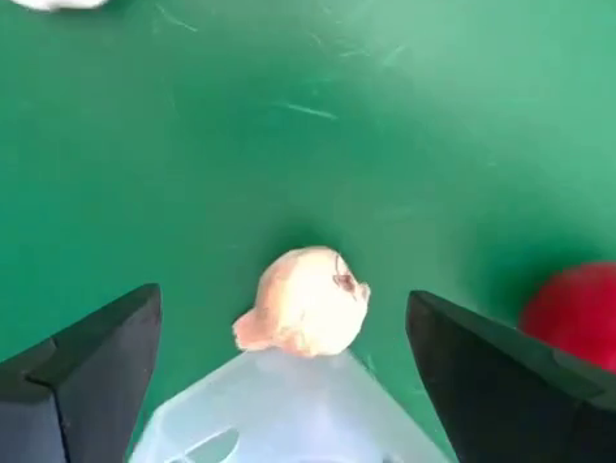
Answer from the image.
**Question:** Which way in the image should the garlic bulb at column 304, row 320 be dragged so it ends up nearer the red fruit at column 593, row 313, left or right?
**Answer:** right

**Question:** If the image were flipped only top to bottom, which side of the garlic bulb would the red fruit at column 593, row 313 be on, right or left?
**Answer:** right

